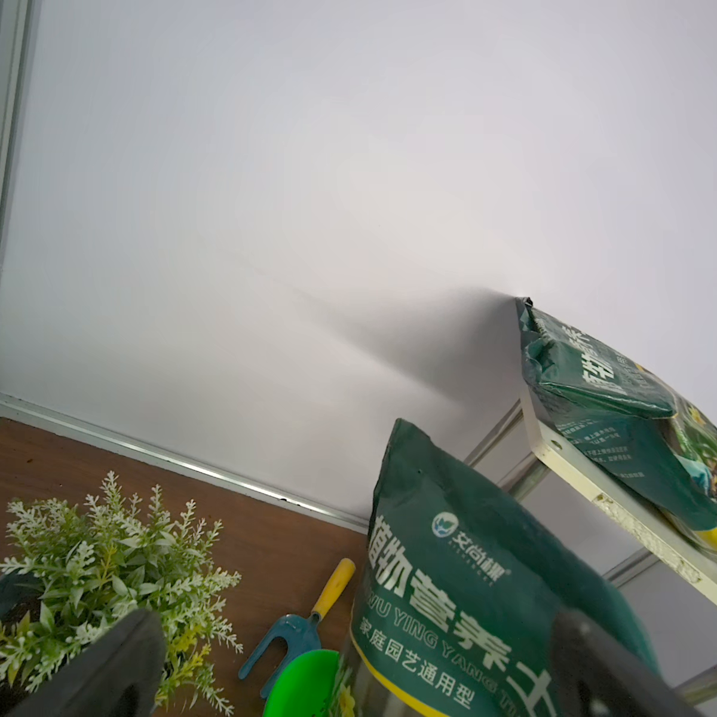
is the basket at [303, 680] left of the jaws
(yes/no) yes
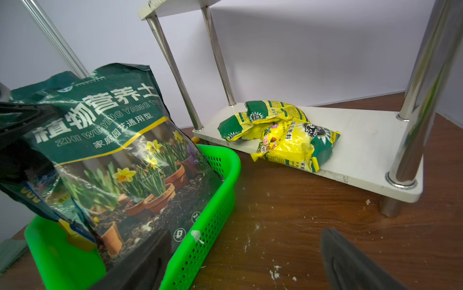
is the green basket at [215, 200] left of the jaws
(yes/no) yes
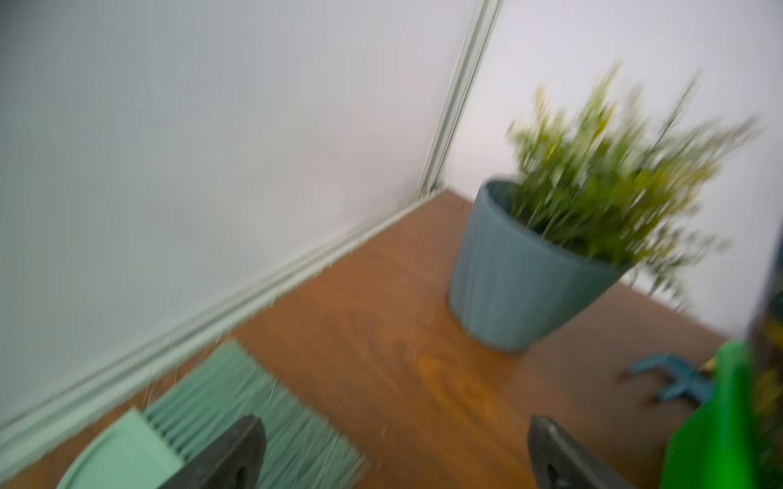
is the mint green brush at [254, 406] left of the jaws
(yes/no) yes
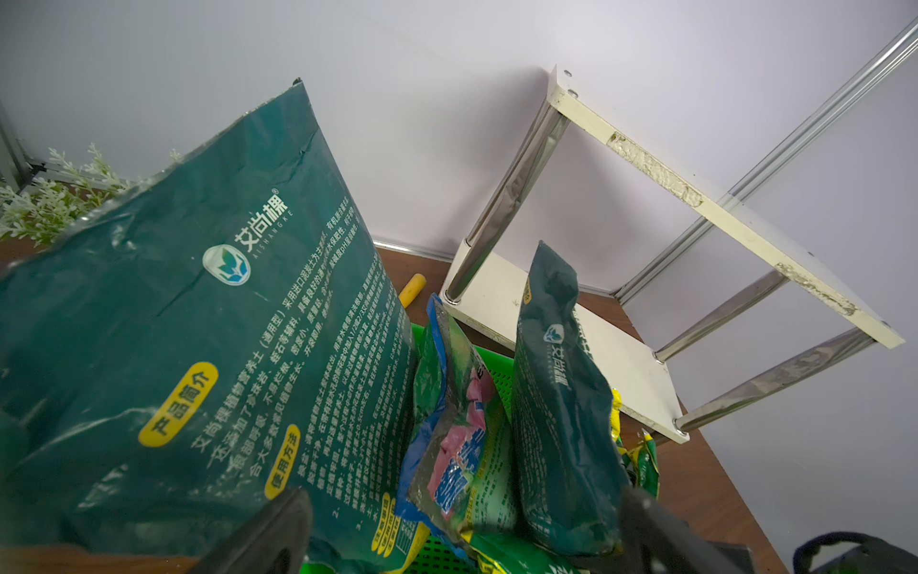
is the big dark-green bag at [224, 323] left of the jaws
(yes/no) yes
